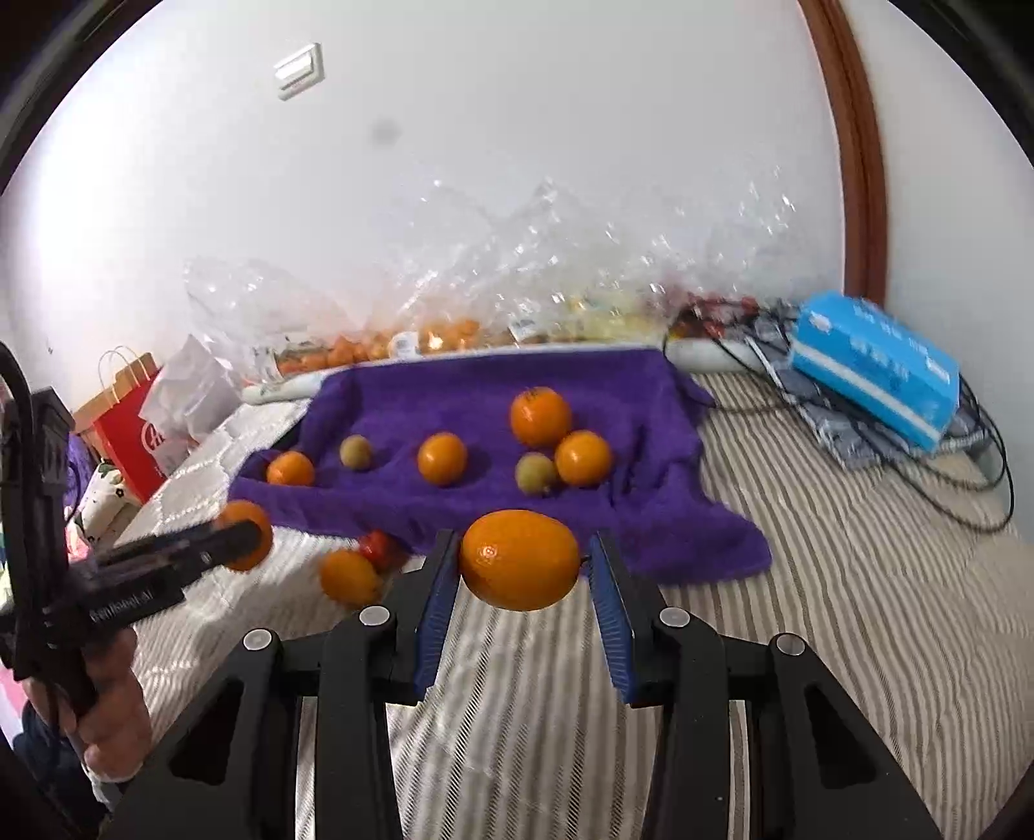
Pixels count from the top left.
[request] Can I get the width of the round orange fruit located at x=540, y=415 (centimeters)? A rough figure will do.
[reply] approx. 4 centimeters
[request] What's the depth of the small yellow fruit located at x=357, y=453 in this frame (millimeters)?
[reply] approx. 296 millimeters
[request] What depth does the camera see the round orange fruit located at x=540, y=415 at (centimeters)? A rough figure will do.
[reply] approx. 27 centimeters
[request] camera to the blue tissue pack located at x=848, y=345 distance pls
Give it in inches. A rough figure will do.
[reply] approx. 9 inches
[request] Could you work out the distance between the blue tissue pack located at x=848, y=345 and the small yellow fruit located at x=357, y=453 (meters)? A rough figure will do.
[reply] approx. 0.40 meters
